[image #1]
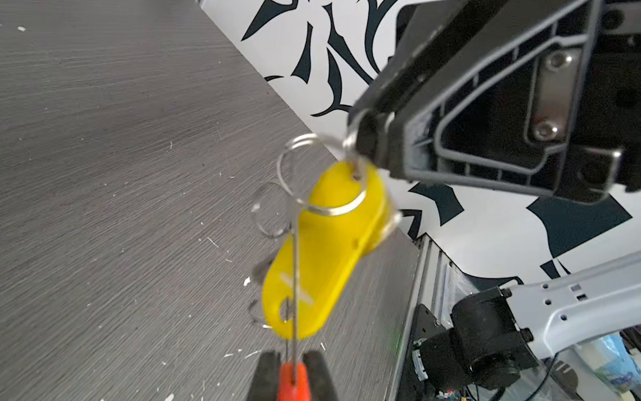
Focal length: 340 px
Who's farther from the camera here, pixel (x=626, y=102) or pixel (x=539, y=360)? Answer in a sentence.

Of pixel (x=626, y=102) and pixel (x=539, y=360), the one farther from the camera is pixel (x=539, y=360).

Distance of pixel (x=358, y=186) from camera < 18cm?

yes

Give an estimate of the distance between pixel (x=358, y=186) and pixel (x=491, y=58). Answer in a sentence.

The direct distance between pixel (x=358, y=186) and pixel (x=491, y=58) works out to 5.1cm.

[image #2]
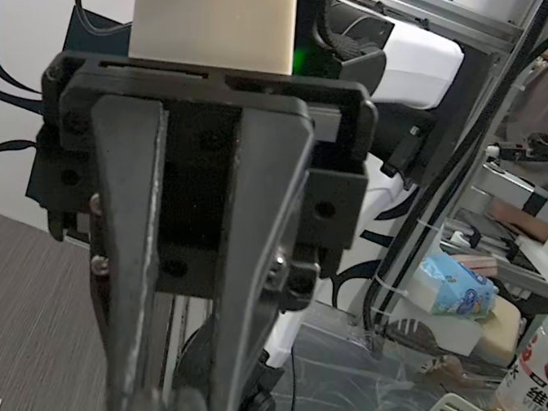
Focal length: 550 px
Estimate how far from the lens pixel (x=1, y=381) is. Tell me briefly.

The z-distance from the camera to pixel (x=1, y=381) is 53.7cm.

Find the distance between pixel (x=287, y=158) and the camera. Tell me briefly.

The camera sees pixel (x=287, y=158) at a depth of 14.6cm.

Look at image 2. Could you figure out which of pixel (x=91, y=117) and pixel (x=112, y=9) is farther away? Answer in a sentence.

When pixel (x=91, y=117) and pixel (x=112, y=9) are compared by camera distance, the farther is pixel (x=112, y=9).

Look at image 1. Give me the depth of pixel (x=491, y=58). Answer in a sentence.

Seen from the camera, pixel (x=491, y=58) lies at a depth of 10.0cm.

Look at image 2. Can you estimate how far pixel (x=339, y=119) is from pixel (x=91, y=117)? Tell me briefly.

The distance from pixel (x=91, y=117) to pixel (x=339, y=119) is 7.7cm.

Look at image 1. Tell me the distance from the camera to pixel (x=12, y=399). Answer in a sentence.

From where the picture was taken, pixel (x=12, y=399) is about 21.0cm away.

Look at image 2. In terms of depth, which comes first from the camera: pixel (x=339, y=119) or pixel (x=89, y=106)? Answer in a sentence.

Of pixel (x=339, y=119) and pixel (x=89, y=106), the one in front from the camera's view is pixel (x=89, y=106).

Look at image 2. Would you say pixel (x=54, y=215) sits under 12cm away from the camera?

no

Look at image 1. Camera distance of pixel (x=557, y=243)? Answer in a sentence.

As far as I can tell, pixel (x=557, y=243) is 69.1cm from the camera.

